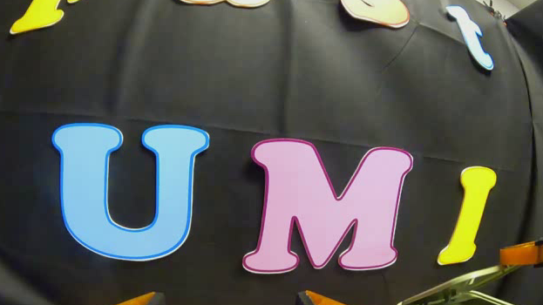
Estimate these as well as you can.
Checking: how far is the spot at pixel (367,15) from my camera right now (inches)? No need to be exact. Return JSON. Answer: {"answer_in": 26}
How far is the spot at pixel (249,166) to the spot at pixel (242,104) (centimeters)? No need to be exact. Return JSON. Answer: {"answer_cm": 14}
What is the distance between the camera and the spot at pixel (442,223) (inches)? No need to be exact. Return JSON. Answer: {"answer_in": 24}
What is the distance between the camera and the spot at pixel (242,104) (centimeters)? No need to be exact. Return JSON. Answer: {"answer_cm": 54}
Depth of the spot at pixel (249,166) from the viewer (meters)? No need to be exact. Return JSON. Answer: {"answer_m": 0.53}
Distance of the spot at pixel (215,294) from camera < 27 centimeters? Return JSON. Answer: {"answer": false}
